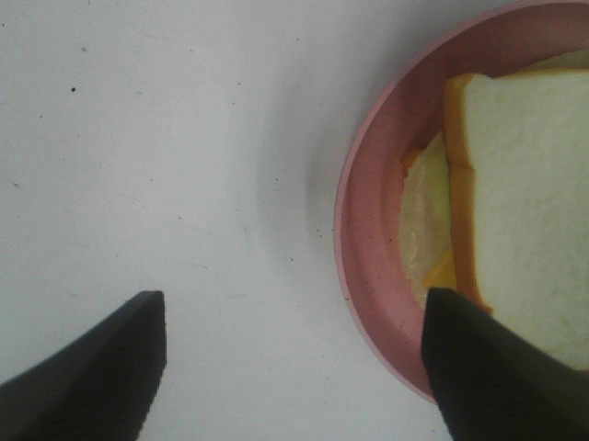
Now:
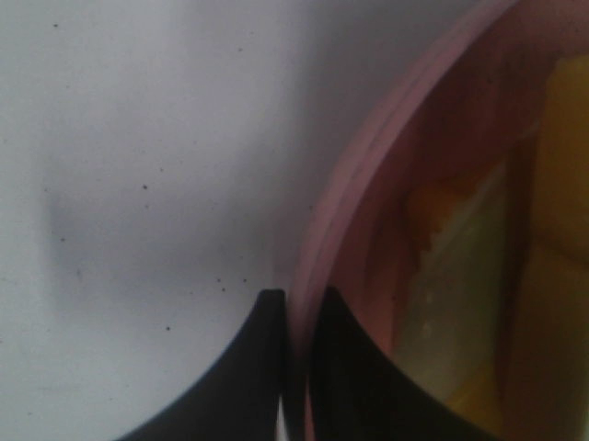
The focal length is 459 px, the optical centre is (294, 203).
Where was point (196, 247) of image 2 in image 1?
[307, 221]
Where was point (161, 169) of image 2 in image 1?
[288, 180]
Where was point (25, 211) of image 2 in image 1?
[224, 206]
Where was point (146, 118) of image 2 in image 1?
[280, 155]
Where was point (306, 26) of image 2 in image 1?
[358, 101]
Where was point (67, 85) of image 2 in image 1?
[244, 143]
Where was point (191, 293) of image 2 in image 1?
[305, 247]
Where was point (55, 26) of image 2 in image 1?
[239, 116]
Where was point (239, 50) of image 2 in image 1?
[324, 116]
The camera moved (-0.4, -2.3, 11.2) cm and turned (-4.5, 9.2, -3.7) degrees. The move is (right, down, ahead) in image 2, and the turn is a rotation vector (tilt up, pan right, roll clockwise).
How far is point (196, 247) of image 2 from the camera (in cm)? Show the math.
Same point in image 1: (307, 221)
Lens distortion: small
Corrected for the turn = (307, 221) rotated by (4.5, -9.2, 3.7) degrees = (233, 183)
Parallax in y = 183 - 247 = -64 px
Pixels from centre = 183 - 203 = -20 px
Depth = (focal length * move down - pixels from centre * move ahead) / parallax = (459 * (-2.3) - (-20) * 11.2) / (-64) = (-1055.7 - (-224)) / (-64) = -831.7 / (-64) = 13.0 cm
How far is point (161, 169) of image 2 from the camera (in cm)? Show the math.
Same point in image 1: (288, 180)
Lens distortion: small
Corrected for the turn = (288, 180) rotated by (4.5, -9.2, 3.7) degrees = (216, 140)
Parallax in x = 216 - 161 = 55 px
Pixels from centre = 216 - 294 = -78 px
Depth = (focal length * move right - pixels from centre * move ahead) / parallax = (459 * (-0.4) - (-78) * 11.2) / 55 = (-183.6 - (-873.6)) / 55 = 690 / 55 = 12.5 cm
